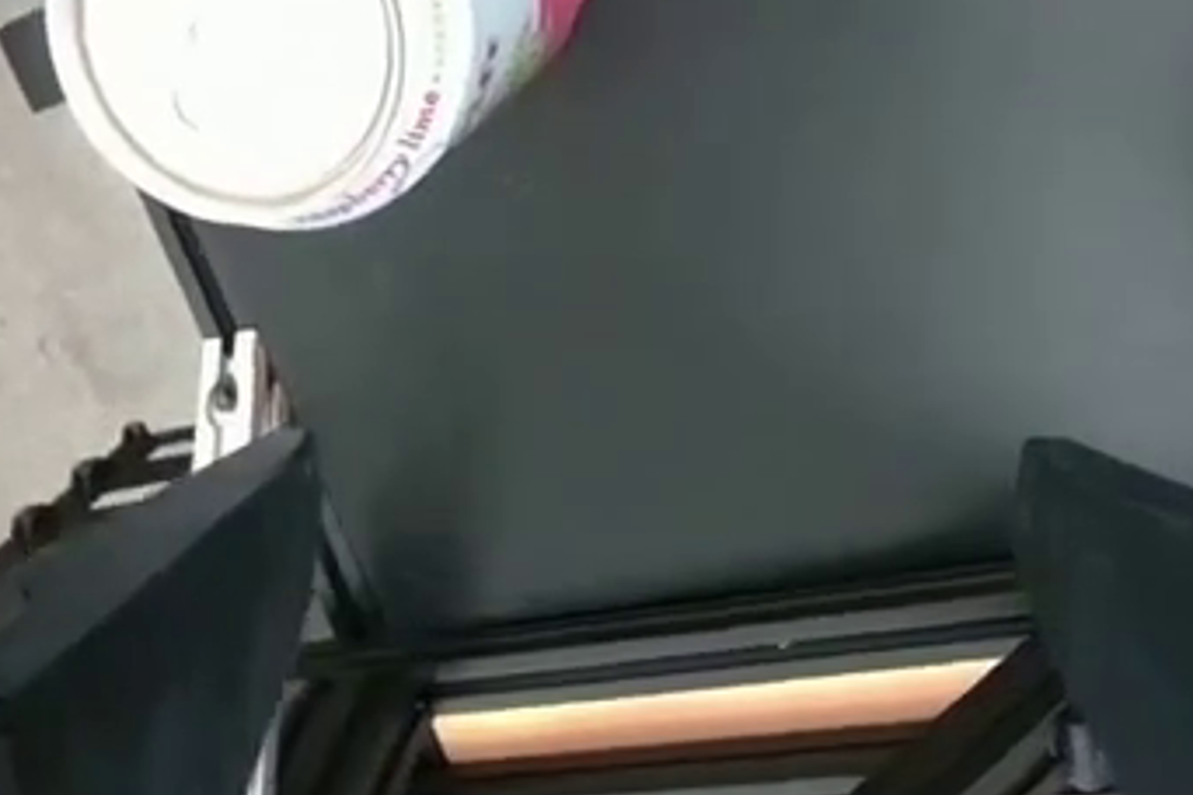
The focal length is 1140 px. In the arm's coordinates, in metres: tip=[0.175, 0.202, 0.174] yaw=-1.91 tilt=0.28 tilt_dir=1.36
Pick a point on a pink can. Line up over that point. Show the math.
Pink can: pixel (287, 5)
Spot straight below the gripper: (828, 59)
Error right in the picture ≈ -0.069 m
Error up in the picture ≈ 0.032 m
Picture right, in the arm's axes = (cos(yaw), sin(yaw)) = (cos(-1.91), sin(-1.91)) = (-0.333, -0.943)
Picture up, in the arm's axes = (-sin(yaw), cos(yaw)) = (0.943, -0.333)
Move = error right * picture right + error up * picture up = -0.069 * (-0.333, -0.943) + 0.032 * (0.943, -0.333) = (0.053, 0.054) m
New position = tip + move = (0.175, 0.202) + (0.053, 0.054) = (0.228, 0.256) m
Distance to move = sqrt(0.053^2 + 0.054^2) = 0.076 m
Already lined up (within 0.02 m)? 0.076 >= 0.02, so no
